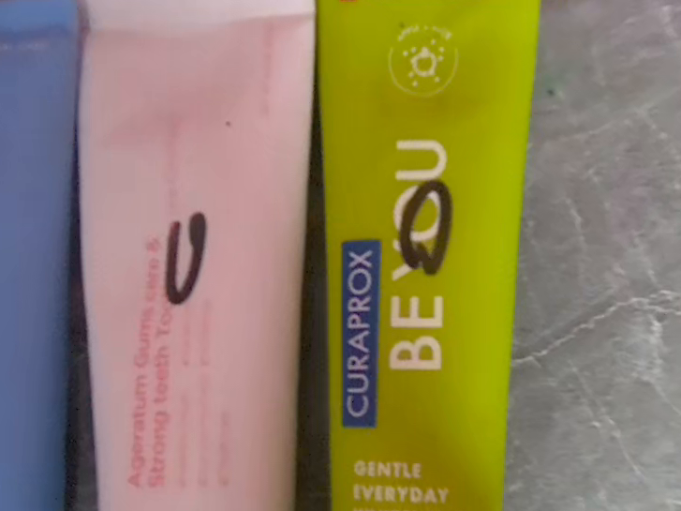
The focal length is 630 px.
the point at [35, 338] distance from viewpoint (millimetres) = 127
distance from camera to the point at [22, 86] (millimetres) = 141
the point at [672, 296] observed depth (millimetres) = 127
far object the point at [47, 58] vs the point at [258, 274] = point at [47, 58]
